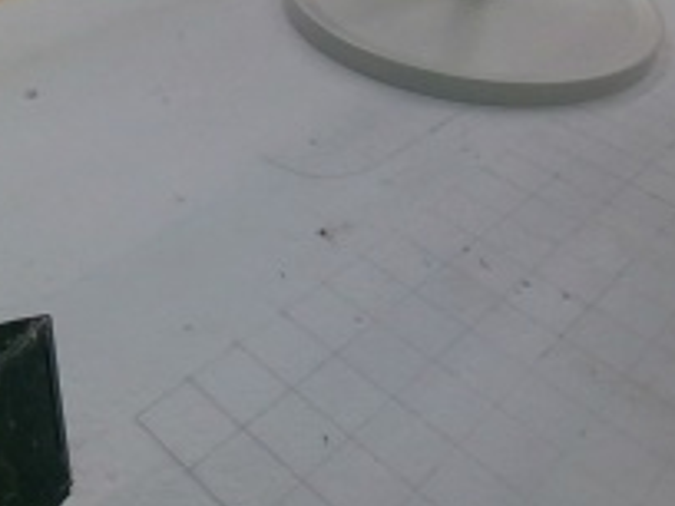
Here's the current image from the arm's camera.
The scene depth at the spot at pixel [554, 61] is 0.356 metres.
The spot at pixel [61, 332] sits 0.222 metres from the camera.
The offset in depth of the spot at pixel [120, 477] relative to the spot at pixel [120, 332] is -0.037 metres.
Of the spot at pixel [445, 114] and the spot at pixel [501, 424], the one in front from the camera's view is the spot at pixel [501, 424].
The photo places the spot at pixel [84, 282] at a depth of 0.238 metres.
